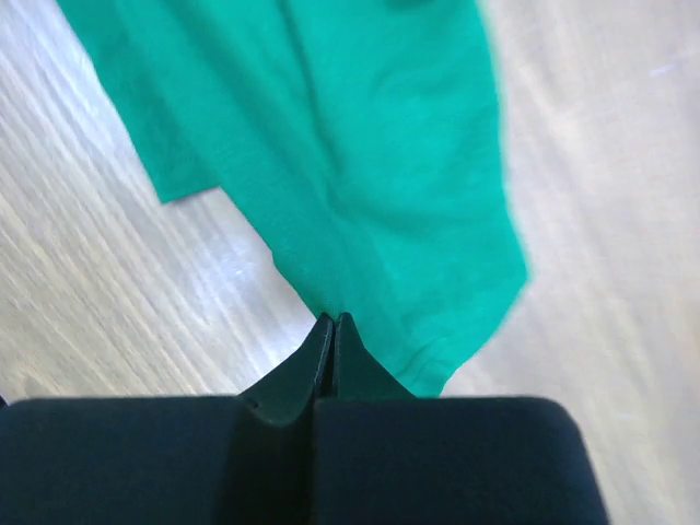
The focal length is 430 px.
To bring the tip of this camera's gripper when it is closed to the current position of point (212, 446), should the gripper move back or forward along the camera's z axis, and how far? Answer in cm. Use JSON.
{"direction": "back", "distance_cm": 11.5}

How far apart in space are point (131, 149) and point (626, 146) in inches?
9.60

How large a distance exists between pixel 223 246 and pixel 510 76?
16.1 centimetres

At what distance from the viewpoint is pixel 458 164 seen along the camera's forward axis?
0.204 meters

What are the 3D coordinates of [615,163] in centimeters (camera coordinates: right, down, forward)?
(13.6, -5.3, 22.1)

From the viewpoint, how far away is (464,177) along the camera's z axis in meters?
0.206

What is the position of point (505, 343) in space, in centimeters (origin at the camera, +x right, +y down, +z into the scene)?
(8.6, 4.4, 24.0)

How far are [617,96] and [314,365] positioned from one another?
212 millimetres

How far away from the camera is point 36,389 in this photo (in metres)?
0.220

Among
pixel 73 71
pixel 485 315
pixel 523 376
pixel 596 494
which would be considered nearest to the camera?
pixel 596 494

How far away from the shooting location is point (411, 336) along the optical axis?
22.1 cm

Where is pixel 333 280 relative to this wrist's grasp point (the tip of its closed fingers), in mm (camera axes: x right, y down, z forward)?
(-3, -12, 54)

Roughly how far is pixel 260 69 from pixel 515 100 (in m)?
0.121

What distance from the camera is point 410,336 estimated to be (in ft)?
0.726

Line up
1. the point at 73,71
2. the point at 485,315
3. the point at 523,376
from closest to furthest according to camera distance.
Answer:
the point at 73,71 < the point at 485,315 < the point at 523,376

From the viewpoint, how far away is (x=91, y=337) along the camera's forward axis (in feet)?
0.707

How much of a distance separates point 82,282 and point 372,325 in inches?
5.67

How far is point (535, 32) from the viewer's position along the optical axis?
0.201 m

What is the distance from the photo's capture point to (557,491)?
1.17 inches

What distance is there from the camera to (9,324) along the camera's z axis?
21.0 cm

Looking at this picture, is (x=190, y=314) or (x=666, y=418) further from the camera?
(x=666, y=418)

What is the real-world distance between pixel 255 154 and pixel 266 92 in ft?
0.089

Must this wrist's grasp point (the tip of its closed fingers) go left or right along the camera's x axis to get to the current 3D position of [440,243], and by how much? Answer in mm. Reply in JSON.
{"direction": "right", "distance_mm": 49}

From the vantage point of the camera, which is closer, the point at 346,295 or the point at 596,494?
the point at 596,494

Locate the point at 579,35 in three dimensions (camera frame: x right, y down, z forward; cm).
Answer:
(10.8, -11.0, 20.3)

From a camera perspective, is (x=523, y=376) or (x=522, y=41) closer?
(x=522, y=41)

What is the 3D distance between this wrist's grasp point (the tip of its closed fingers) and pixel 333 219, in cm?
6.9
